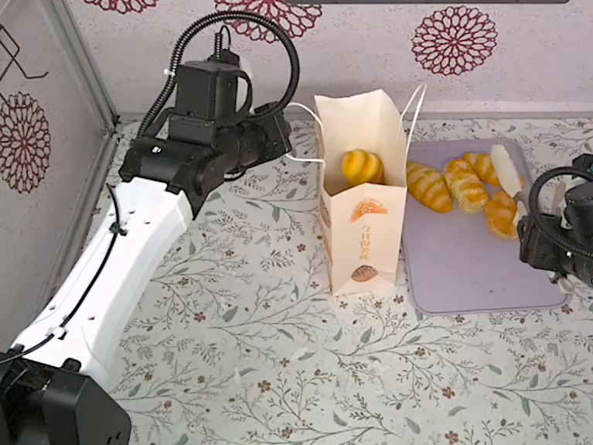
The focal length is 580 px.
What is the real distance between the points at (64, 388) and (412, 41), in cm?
90.6
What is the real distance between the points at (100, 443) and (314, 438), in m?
0.443
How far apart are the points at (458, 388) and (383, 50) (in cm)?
65.0
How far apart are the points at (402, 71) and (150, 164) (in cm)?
75.3
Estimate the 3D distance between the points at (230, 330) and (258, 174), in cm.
32.8
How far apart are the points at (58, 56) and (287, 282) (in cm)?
62.1
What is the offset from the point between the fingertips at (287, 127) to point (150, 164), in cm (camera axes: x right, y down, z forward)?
-10.0, 5.5, -25.9
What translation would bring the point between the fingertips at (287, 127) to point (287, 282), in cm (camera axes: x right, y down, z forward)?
-2.3, 25.2, 18.3
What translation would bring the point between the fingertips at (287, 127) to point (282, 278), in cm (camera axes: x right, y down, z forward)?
-3.2, 24.8, 19.0
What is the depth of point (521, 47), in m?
1.163
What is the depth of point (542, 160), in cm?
116.6
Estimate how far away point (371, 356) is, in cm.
90.8
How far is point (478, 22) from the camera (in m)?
1.117
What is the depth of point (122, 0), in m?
1.061
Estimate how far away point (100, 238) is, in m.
0.495
